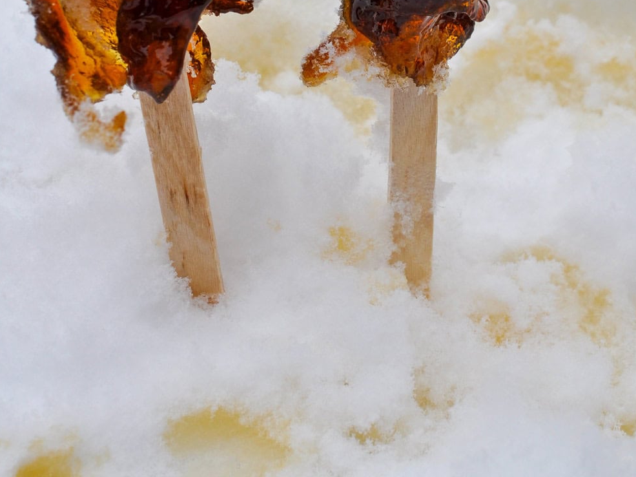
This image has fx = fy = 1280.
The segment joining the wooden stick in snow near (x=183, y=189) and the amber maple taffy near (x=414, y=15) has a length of 63 mm.
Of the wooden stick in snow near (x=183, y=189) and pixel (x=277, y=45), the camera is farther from pixel (x=277, y=45).
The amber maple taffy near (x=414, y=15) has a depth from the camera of 253 mm.
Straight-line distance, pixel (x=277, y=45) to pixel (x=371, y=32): 115 mm.
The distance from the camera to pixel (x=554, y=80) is 372 mm.
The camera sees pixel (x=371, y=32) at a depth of 260 mm.
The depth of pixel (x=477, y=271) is 320 mm.
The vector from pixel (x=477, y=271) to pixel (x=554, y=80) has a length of 76 mm.
